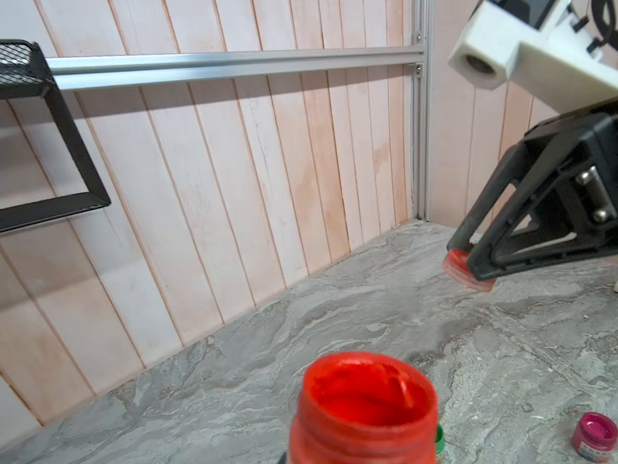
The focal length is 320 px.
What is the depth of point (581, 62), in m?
0.148
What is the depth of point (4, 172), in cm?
36.2
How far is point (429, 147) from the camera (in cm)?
82.1
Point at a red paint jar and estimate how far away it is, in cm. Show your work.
Pixel: (596, 430)
Endpoints: (585, 457), (606, 416)
Size in pixels = √((606 - 585)² + (457 - 416)²) = 46 px
Actual size ≈ 4.2 cm
Distance from the camera = focal length · actual size / size in pixels = 320 · 4.2 / 46 = 29.2 cm
